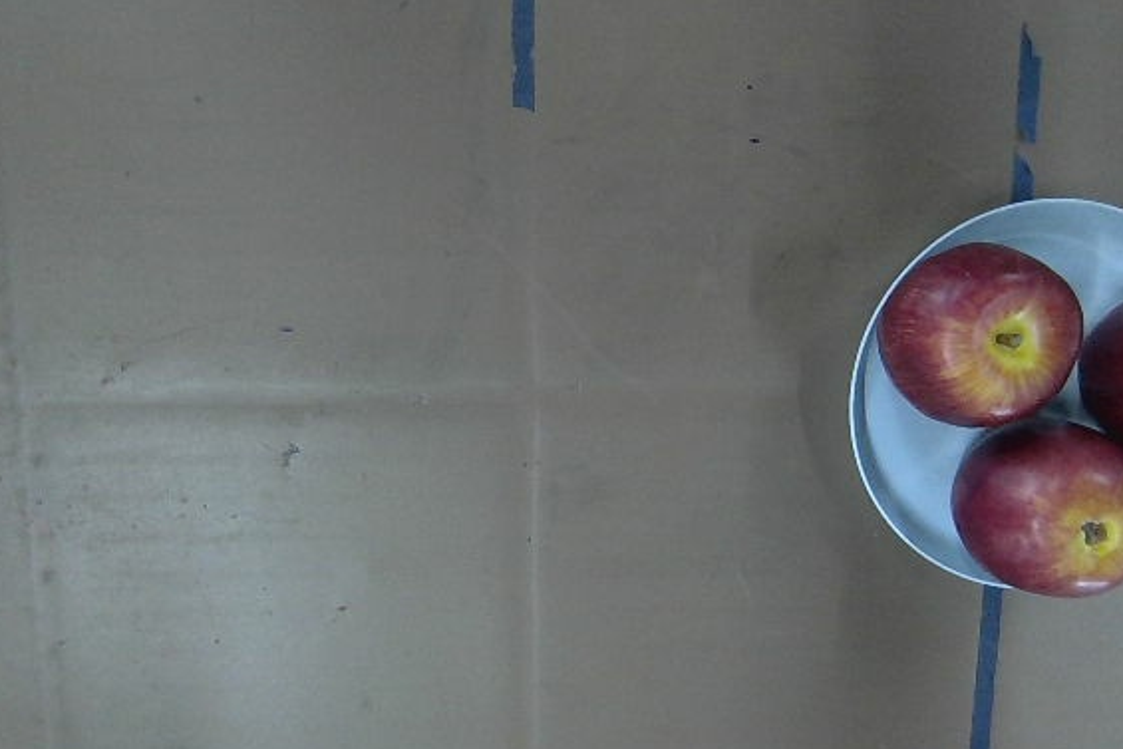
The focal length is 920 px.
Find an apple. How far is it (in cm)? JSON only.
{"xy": [978, 326], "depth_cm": 37.5}
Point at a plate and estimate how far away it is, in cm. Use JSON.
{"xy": [1094, 243], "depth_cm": 43.2}
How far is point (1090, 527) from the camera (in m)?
0.388
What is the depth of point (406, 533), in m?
0.458
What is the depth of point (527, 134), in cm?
43.0
